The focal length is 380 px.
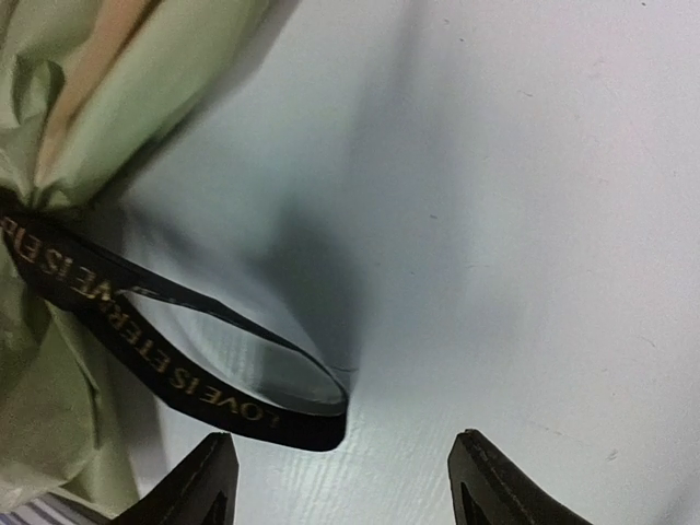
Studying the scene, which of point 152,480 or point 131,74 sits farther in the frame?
point 152,480

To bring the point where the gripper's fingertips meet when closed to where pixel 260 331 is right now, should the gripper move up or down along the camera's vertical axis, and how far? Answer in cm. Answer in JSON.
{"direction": "up", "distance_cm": 2.2}

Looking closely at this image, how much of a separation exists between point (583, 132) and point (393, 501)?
0.653ft

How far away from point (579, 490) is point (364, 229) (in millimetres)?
178

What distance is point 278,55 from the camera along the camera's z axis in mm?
160

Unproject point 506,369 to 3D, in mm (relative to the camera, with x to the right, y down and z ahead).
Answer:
(73, 47, 151)

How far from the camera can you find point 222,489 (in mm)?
78

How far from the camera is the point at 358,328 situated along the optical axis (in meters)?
0.16

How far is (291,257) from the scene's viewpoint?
0.16m

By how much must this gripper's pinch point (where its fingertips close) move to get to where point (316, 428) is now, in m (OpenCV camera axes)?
(-0.013, 0.019, 0.056)

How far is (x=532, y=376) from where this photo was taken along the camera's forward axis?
0.493 ft

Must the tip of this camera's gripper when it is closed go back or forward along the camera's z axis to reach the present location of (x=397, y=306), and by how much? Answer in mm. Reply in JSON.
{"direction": "forward", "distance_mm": 61}

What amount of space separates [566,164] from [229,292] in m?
0.17

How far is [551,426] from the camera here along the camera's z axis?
0.489 feet

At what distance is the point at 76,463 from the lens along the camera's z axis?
0.13 metres

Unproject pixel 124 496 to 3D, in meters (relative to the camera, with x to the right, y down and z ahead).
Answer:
(-0.113, 0.121, 0.147)

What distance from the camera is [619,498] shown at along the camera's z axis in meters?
0.14

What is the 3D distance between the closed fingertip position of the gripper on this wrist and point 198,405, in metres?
0.07

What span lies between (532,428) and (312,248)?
13.1 cm

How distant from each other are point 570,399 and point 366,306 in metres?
0.11

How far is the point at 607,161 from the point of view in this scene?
148mm

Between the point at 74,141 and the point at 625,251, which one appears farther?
the point at 625,251

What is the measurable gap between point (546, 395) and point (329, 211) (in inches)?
5.10

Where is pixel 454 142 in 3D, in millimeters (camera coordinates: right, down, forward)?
(49, -53, 154)

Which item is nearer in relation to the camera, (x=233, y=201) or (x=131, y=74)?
(x=131, y=74)
